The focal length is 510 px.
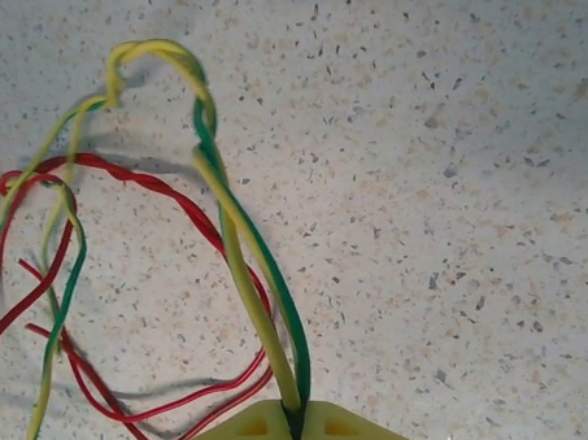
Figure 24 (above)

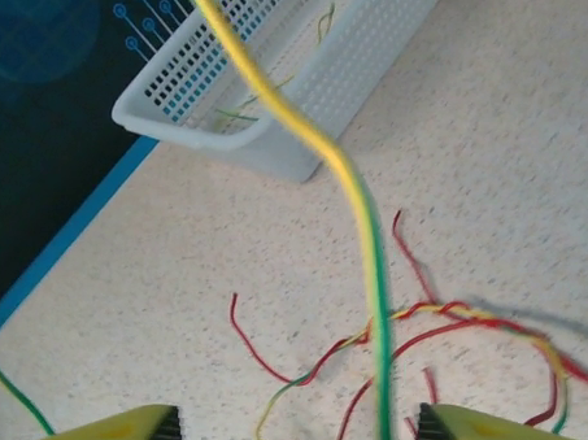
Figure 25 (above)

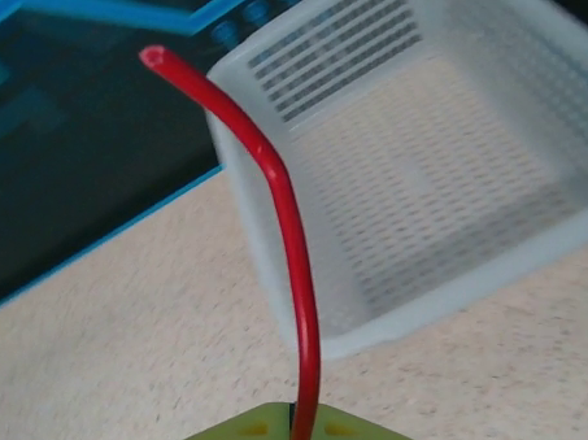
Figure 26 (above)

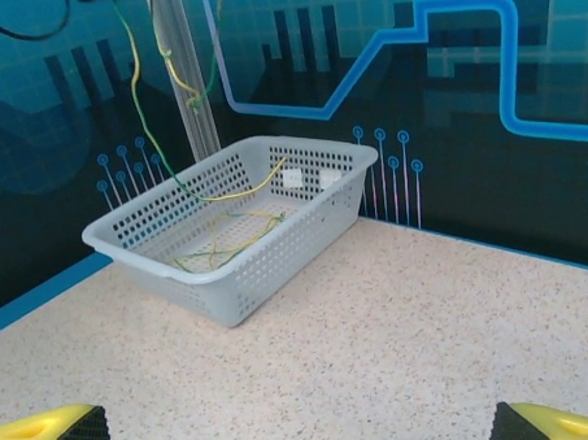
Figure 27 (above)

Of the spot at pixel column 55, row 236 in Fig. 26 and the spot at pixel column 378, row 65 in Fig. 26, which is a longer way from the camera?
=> The spot at pixel column 55, row 236 in Fig. 26.
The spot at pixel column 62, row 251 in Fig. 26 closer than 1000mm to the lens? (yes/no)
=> Yes.
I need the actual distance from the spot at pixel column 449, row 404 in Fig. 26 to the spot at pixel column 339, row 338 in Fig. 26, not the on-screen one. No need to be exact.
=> 113mm.
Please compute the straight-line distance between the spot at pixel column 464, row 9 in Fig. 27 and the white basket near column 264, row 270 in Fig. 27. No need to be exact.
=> 361mm.
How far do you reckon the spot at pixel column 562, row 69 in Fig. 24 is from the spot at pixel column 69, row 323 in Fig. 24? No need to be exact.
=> 237mm.
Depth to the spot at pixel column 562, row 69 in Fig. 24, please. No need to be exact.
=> 150mm.
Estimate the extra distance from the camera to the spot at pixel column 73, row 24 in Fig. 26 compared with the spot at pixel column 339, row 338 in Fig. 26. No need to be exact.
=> 166mm.
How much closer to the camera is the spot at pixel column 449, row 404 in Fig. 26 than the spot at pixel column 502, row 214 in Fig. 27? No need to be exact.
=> 290mm.
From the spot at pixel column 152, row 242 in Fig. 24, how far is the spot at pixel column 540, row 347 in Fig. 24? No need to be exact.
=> 158mm.
